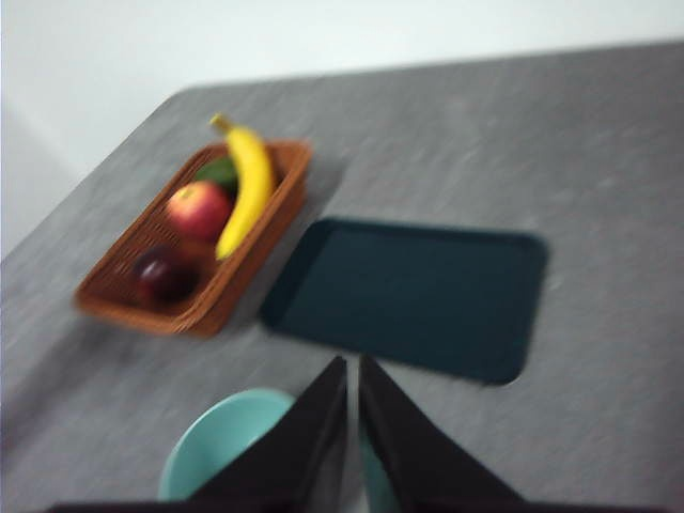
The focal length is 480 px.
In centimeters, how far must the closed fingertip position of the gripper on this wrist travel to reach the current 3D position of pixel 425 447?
4.6

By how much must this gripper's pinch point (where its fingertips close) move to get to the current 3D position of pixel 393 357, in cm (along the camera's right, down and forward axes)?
(3.7, 6.0, 29.7)

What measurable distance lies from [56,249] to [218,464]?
0.520 metres

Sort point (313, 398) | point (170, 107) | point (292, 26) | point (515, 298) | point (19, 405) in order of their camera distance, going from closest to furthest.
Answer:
point (313, 398) < point (515, 298) < point (19, 405) < point (292, 26) < point (170, 107)

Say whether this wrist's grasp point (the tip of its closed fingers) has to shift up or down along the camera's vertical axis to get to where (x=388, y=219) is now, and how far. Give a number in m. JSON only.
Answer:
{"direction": "up", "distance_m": 0.070}

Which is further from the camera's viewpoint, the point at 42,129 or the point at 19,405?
the point at 42,129

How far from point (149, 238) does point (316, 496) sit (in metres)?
0.578

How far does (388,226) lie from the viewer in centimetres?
53.2

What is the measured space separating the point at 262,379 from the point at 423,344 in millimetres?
156

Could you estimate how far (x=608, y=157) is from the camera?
19.73 inches

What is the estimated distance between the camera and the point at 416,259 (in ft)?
1.606

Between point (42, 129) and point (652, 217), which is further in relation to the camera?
point (42, 129)

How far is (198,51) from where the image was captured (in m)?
0.914

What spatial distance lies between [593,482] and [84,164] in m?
1.416

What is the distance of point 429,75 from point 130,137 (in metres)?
0.575

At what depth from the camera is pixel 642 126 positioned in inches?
20.25

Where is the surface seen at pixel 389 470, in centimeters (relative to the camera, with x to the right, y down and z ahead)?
(0.6, 3.5, 7.8)

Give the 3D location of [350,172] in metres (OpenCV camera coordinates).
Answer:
(-0.001, -0.108, 0.628)

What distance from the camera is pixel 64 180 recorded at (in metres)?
1.202

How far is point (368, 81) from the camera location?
0.774 m

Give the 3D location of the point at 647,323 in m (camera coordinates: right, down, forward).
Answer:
(0.230, 0.053, 0.375)

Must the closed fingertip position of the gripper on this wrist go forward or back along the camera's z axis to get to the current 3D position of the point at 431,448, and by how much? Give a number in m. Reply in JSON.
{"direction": "back", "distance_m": 0.045}

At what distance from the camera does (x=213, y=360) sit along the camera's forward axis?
19.29 inches

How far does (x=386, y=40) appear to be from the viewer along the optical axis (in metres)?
0.749

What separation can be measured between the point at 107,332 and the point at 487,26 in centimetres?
63.6

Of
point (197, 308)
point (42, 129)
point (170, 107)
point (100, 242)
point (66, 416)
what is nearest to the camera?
point (197, 308)
